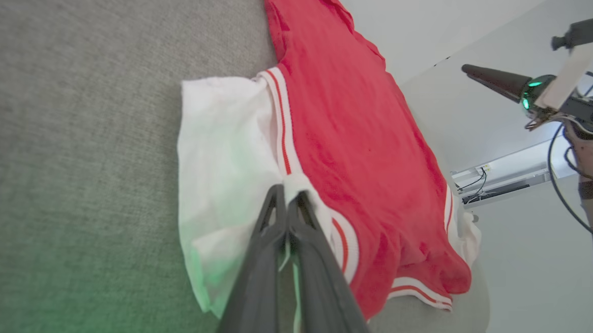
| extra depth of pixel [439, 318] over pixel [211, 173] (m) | 0.160 |
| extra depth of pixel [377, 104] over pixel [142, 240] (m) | 0.177 |
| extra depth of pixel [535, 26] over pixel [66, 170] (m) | 0.532 |
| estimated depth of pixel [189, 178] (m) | 0.102 |
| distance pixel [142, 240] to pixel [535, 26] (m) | 0.936 |
